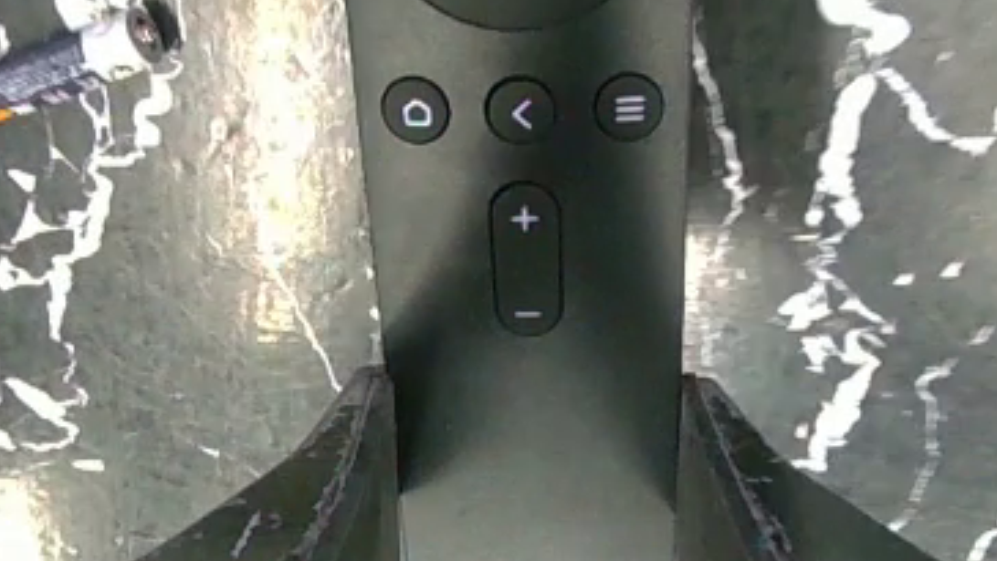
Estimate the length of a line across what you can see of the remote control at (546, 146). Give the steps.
Physical size ~ 3.7 cm
Opposite edges: (362, 146), (686, 146)
Apparent size = 686 - 362 = 324 px
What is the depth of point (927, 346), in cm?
19.3
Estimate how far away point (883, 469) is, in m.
0.20
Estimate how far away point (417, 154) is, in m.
0.12
